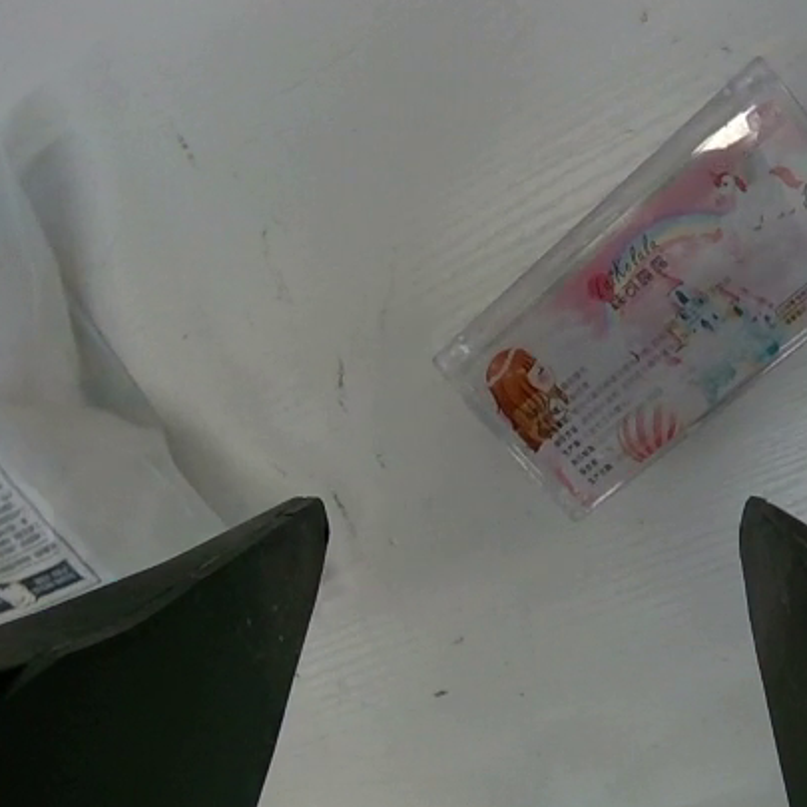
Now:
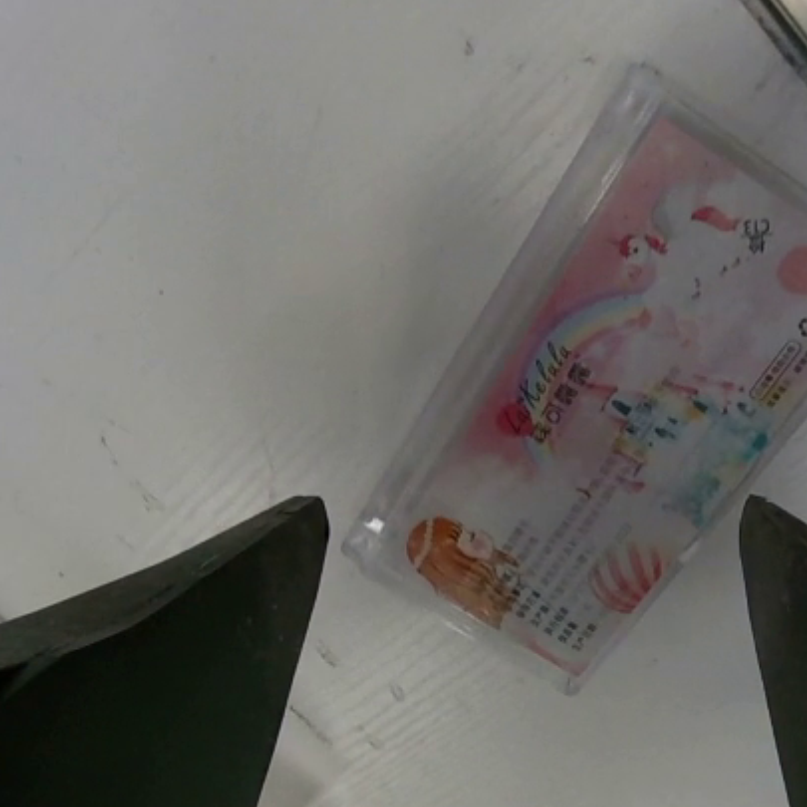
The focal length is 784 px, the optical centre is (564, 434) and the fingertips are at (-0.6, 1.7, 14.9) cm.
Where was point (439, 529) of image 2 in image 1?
[517, 358]
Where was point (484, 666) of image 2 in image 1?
[513, 483]
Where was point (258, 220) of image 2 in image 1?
[451, 94]
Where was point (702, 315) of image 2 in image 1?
[757, 243]
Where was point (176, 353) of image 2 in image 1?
[350, 179]
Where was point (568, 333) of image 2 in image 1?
[660, 232]
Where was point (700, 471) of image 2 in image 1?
[724, 360]
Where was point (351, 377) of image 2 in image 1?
[483, 230]
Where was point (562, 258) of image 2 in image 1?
[670, 178]
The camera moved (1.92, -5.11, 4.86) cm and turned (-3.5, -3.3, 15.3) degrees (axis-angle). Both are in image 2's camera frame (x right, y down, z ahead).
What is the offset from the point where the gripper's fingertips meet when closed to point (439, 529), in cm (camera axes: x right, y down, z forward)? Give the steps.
In image 1: (517, 358)
Lens distortion: small
Corrected for the turn = (517, 358) rotated by (3.5, 3.3, -15.3) degrees = (537, 319)
Shift in y = 319 − 529 = -210 px
Pixels from centre = 319 − 434 = -115 px
Depth = (focal length × move down − pixels from centre × move ahead) / shift = (784 × (-5.11) − (-115) × 4.86) / (-210) = (-4006.24 − (-558.9)) / (-210) = -3447.34 / (-210) = 16.4 cm
Right of the camera = (x − centre x) × depth / focal length = (439 − 564) × 16.4 / 784 = -2.6 cm
Down from the camera = (y − centre y) × depth / focal length = (529 − 434) × 16.4 / 784 = 2.0 cm
From the fingertips = (right, down, depth) − fingertips = (-2.6, 2.0, 16.4) − (-0.6, 1.7, 14.9) = (-2.0, 0.3, 1.5) cm
Between the fingers? maybe
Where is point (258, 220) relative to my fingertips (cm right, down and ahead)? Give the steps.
In image 1: (451, 94)
Lens distortion: small
Corrected for the turn = (451, 94) rotated by (3.5, 3.3, -15.3) degrees = (400, 77)
Shift in y = 77 − 220 = -143 px
Pixels from centre = 77 − 434 = -357 px
Depth = (focal length × move down − pixels from centre × move ahead) / shift = (784 × (-5.11) − (-357) × 4.86) / (-143) = (-4006.24 − (-1735.02)) / (-143) = -2271.22 / (-143) = 15.9 cm
Right of the camera = (x − centre x) × depth / focal length = (258 − 564) × 15.9 / 784 = -6.2 cm
Down from the camera = (y − centre y) × depth / focal length = (220 − 434) × 15.9 / 784 = -4.3 cm
From the fingertips = (right, down, depth) − fingertips = (-6.2, -4.3, 15.9) − (-0.6, 1.7, 14.9) = (-5.6, -6.0, 1.0) cm
Between the fingers? no
